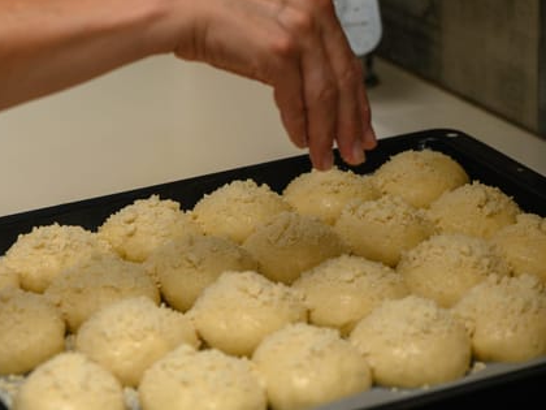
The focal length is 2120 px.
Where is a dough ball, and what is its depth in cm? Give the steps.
Pixel: (133, 336)
Edges: (76, 346), (194, 327)
Span in the image = sqrt((194 - 76)^2 + (346 - 327)^2) = 120 px
True span: about 6.6 cm
Distance from the camera = focal length * true span / span in the image = 2120 * 6.6 / 120 = 116.6 cm
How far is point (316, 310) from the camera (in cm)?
120.5
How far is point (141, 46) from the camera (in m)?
1.11
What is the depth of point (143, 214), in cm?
130.5
